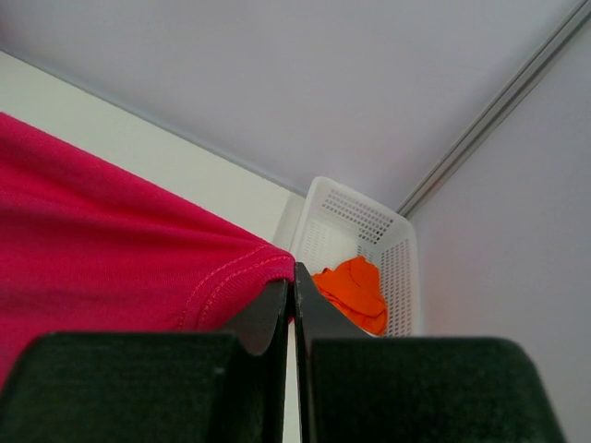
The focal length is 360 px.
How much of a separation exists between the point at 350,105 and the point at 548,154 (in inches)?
14.65

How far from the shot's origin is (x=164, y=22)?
2.368ft

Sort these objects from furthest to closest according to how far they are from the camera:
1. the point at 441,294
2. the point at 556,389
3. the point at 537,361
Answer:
the point at 441,294
the point at 537,361
the point at 556,389

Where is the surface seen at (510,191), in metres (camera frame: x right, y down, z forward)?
(0.348, -0.049, 0.585)

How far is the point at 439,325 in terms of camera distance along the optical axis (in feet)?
1.976

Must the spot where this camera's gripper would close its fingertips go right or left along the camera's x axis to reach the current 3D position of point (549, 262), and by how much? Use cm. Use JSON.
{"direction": "right", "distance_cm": 32.5}

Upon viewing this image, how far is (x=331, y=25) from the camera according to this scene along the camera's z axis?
66.4 centimetres

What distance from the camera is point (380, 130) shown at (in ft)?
2.559

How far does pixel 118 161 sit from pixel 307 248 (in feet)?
1.409

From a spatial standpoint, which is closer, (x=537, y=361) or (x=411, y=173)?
(x=537, y=361)

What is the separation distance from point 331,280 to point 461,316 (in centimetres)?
23.3

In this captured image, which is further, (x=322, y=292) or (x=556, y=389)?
(x=322, y=292)

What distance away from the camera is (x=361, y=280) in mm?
768

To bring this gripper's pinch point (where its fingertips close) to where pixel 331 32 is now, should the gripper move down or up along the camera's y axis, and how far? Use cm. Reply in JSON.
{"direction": "up", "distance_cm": 37.1}

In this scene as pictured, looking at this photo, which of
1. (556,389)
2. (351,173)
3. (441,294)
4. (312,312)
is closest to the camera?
(312,312)

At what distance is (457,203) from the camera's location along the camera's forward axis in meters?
0.714

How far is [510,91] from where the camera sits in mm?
663

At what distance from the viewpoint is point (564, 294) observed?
41.8 centimetres

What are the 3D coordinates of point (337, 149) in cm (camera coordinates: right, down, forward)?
(9.3, -16.6, 83.0)

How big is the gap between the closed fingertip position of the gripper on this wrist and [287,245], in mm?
622

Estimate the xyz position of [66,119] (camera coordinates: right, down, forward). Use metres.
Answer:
(-0.487, -0.215, 0.756)

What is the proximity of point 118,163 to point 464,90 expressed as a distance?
701 mm

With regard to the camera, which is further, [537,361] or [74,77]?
[74,77]

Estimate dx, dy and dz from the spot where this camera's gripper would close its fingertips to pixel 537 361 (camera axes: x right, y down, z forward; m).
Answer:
(0.281, 0.144, 0.264)

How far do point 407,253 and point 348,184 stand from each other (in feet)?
0.738

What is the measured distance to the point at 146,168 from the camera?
2.475 feet

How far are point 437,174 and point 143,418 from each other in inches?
33.23
